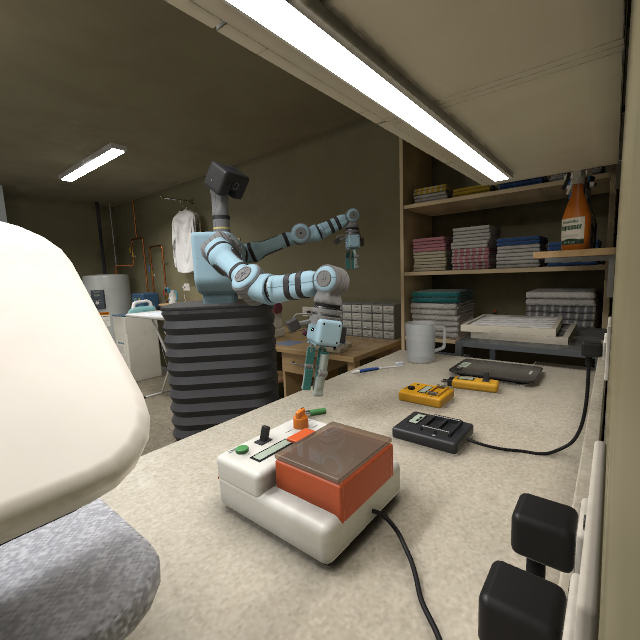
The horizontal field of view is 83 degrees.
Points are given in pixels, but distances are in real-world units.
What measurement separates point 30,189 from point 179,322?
13.468 ft

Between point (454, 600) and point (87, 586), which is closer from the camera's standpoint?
point (87, 586)

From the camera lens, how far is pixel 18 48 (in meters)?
1.598

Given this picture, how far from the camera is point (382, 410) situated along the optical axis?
81.0cm

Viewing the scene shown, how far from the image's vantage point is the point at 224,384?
1.249m

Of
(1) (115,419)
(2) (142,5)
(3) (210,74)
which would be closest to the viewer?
(1) (115,419)

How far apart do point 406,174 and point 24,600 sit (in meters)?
2.104

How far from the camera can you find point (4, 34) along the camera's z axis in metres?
1.506

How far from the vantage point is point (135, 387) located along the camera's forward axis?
0.255 meters

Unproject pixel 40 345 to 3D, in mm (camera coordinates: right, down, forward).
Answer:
(-186, 17, 240)

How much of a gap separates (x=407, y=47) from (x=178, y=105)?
88.13 inches

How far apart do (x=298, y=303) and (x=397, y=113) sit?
101.29 inches

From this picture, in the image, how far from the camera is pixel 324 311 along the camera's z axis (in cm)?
75.1

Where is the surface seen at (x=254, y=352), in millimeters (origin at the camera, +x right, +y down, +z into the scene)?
(-226, 112, 1245)

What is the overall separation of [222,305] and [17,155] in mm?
2992

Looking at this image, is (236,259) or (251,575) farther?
(236,259)

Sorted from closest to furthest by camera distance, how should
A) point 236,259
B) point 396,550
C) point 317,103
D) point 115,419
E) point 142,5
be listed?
point 115,419 < point 396,550 < point 236,259 < point 142,5 < point 317,103

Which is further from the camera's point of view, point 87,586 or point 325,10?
point 325,10

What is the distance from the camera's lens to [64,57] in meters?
1.675

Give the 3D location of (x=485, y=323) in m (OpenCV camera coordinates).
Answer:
(0.640, 0.014, 1.397)

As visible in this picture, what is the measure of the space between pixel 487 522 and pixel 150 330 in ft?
15.131

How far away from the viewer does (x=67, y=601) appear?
23.1 centimetres

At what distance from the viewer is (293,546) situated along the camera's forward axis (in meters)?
0.415
